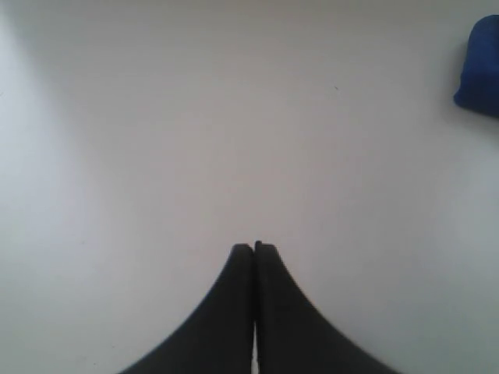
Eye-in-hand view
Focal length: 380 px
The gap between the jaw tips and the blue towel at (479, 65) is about 12in.
